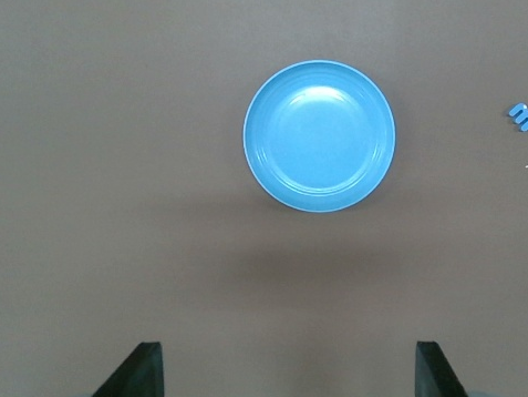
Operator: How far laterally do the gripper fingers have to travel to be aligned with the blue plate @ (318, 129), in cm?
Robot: 1.0 centimeters to the right
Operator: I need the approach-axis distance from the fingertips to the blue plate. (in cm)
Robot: 42.3 centimeters
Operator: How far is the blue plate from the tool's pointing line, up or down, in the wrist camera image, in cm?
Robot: 10.6 centimeters up
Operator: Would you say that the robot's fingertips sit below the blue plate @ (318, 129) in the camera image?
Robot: yes
